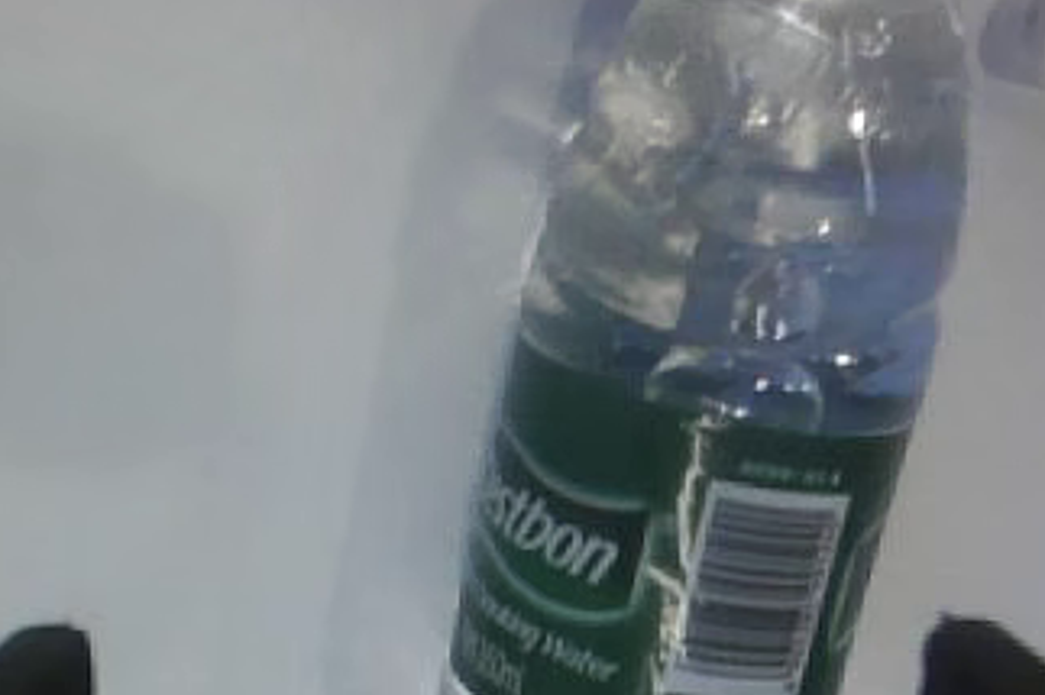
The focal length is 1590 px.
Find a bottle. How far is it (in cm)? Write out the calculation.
Pixel: (723, 347)
Edges: (536, 256), (932, 352)
Size in the image = sqrt((932 - 536)^2 + (352 - 256)^2) = 407 px
True size: about 5.8 cm
Distance = focal length * true size / size in the image = 1590 * 5.8 / 407 = 22.7 cm
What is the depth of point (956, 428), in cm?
26.9
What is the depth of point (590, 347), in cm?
22.4
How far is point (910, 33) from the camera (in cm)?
21.9
